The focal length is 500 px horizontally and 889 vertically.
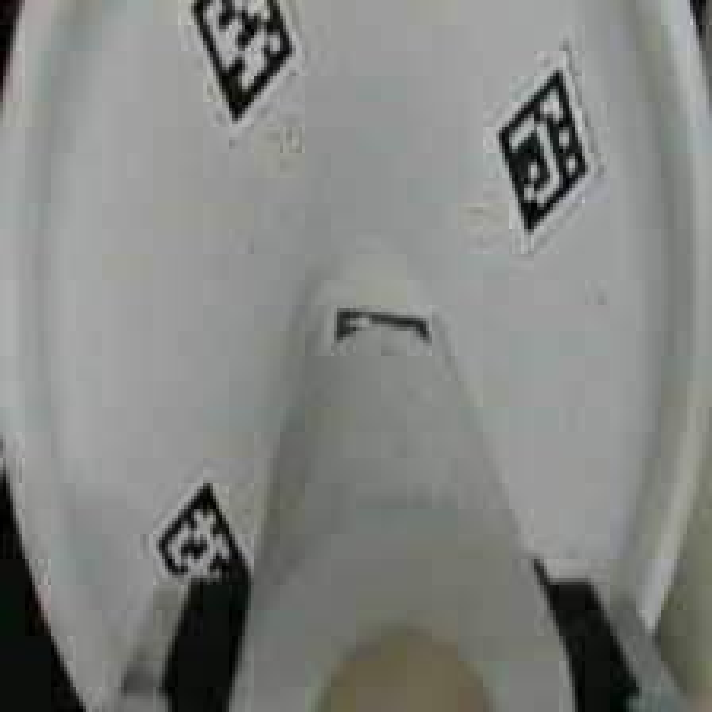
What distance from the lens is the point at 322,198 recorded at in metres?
0.145

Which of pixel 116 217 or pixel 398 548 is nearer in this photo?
pixel 398 548

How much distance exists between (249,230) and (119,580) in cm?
7.5

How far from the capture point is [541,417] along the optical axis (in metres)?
0.158

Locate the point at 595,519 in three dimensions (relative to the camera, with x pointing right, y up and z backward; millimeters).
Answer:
(77, -31, -165)

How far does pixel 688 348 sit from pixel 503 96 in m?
0.071

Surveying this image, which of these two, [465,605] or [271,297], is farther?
[271,297]

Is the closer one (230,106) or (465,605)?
(465,605)

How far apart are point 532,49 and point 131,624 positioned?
15.5 centimetres

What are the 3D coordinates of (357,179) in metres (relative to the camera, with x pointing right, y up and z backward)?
(-0.001, 0.028, -0.144)

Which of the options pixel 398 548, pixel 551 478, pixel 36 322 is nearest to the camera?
pixel 398 548

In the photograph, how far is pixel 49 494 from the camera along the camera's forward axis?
147 mm

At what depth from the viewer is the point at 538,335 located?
0.154m

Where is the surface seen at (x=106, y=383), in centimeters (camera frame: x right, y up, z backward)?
(-7.5, -0.5, -14.8)

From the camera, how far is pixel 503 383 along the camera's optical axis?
0.156m

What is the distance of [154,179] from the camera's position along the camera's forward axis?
14.1cm

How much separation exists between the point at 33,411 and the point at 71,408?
10mm

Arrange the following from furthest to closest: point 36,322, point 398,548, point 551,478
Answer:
point 551,478 > point 36,322 > point 398,548

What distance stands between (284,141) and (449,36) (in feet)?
0.161

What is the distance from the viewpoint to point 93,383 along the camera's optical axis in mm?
147

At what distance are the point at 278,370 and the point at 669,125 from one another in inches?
4.71

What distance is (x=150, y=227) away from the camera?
0.467ft

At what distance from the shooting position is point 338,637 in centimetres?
6.4
